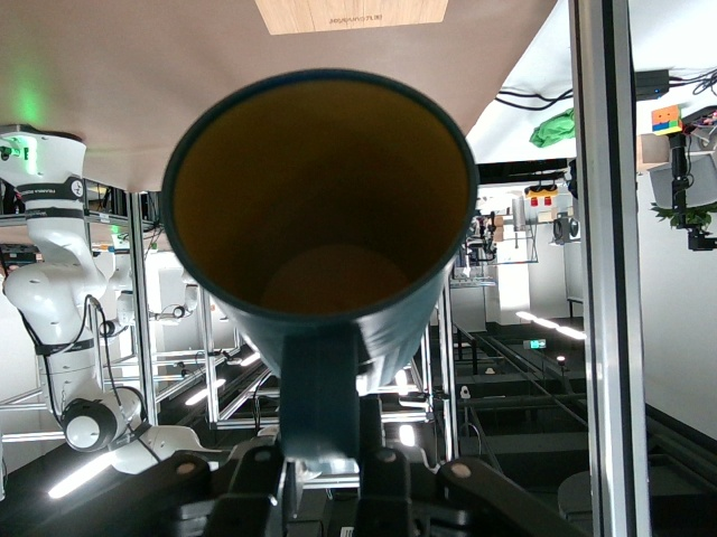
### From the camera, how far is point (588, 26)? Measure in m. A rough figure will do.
Approximately 0.42 m.

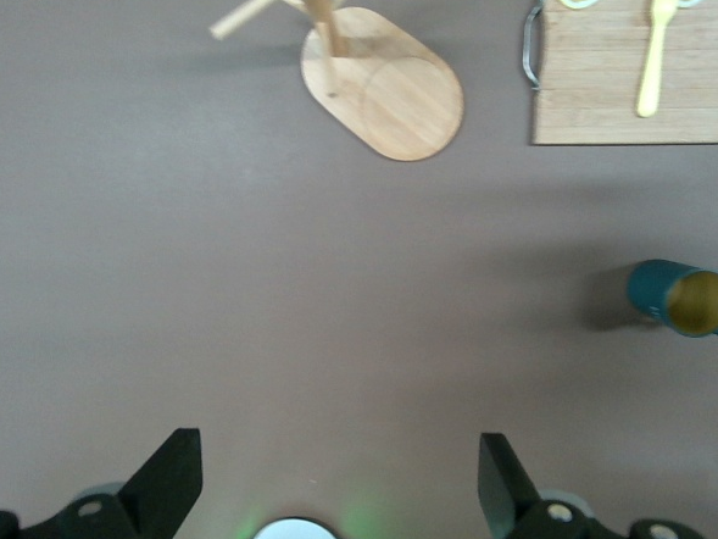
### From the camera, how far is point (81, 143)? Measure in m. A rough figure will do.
Approximately 0.65 m.

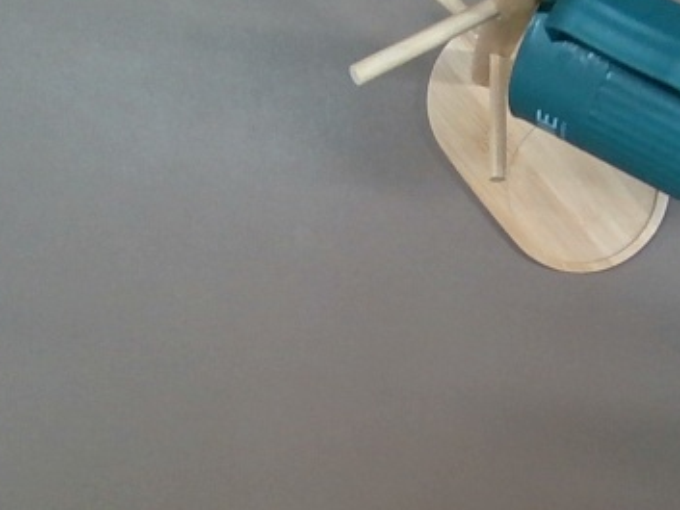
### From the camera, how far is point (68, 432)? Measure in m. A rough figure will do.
Approximately 0.66 m.

